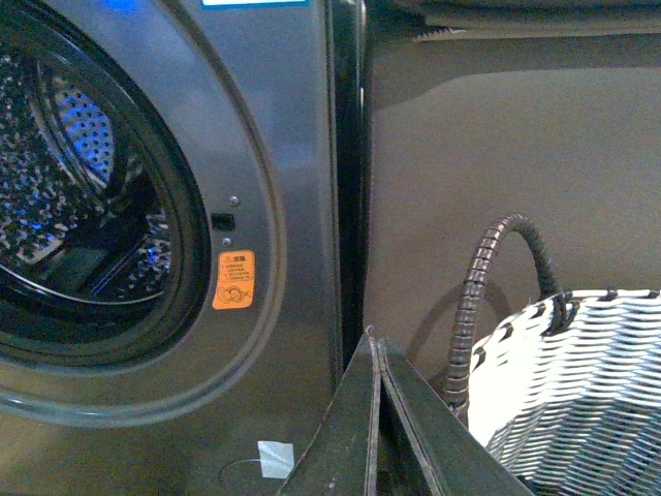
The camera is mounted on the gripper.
Quick check: width of the yellow sticker?
=> 0.032 metres
